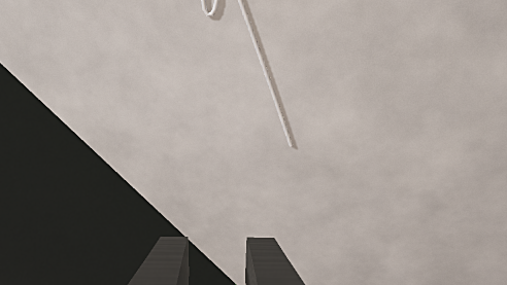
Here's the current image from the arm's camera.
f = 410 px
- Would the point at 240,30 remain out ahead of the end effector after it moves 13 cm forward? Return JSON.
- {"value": true}
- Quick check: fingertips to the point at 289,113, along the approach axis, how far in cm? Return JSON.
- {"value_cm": 29.1}
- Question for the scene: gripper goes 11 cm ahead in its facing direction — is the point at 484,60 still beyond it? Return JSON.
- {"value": true}
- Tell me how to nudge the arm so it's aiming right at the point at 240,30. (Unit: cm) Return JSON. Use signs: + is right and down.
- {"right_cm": 1.9, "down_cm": -5.3}
